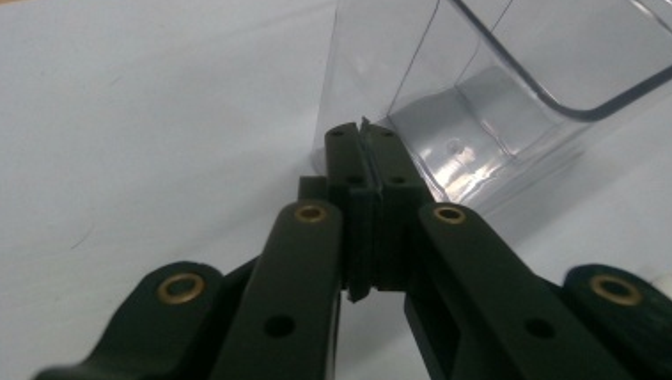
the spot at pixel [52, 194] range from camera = 5.4 inches
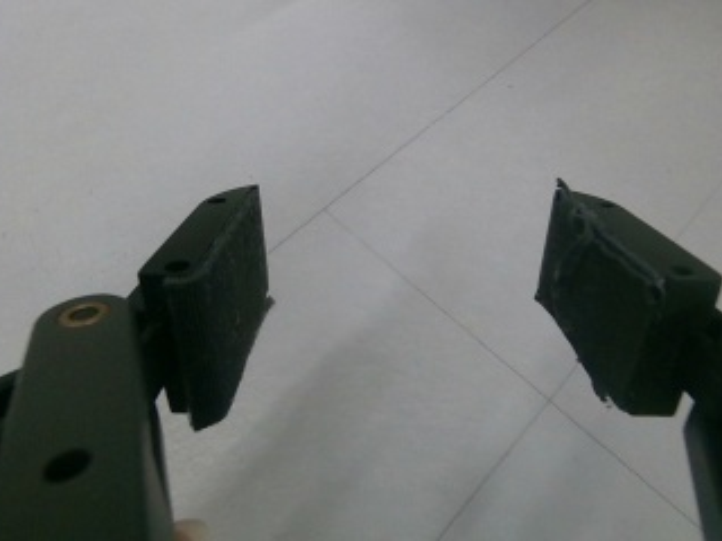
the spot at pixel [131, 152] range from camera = 7.1 inches
